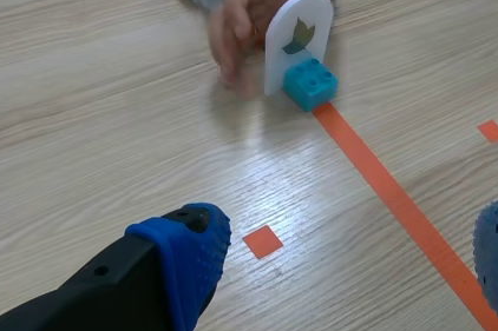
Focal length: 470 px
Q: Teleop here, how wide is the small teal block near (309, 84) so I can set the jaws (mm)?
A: ~38 mm
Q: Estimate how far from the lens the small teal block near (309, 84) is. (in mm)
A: ~362 mm
